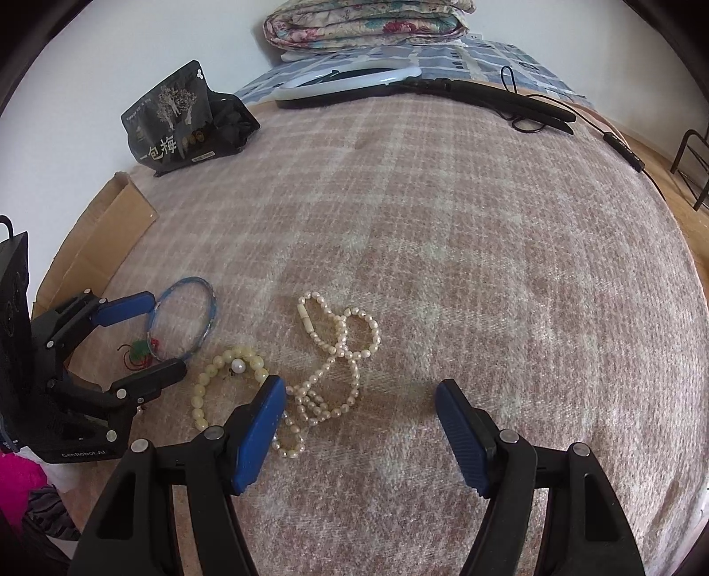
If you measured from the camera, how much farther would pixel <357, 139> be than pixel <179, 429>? Roughly 10.0 cm.
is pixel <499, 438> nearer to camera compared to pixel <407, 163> Yes.
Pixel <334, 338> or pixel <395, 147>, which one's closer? Pixel <334, 338>.
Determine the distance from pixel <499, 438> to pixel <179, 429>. Roughly 17.0 cm.
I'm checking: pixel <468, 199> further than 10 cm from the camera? Yes.
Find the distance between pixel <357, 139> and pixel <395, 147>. Roughly 4.3 cm.
